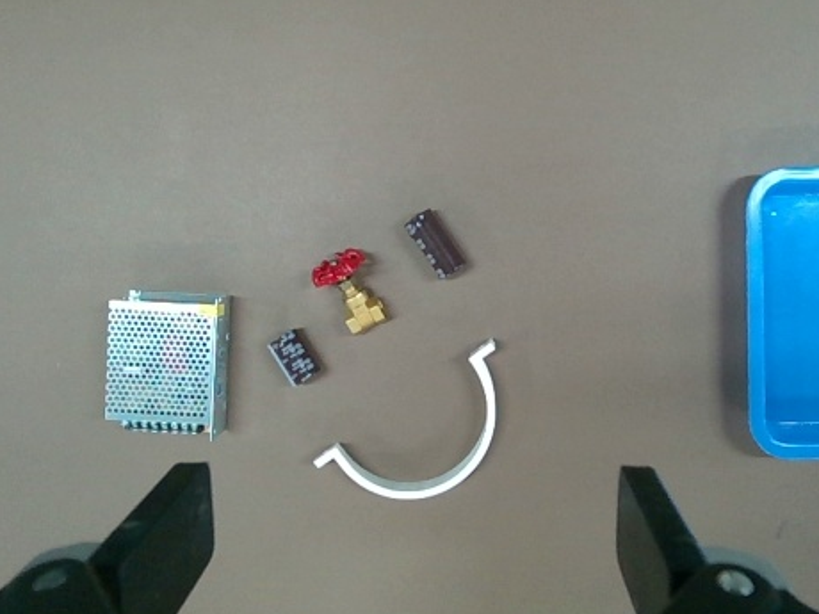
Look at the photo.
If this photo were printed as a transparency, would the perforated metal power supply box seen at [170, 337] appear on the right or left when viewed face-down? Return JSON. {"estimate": "right"}
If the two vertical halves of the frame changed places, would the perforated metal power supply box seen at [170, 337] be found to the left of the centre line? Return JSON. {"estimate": "no"}
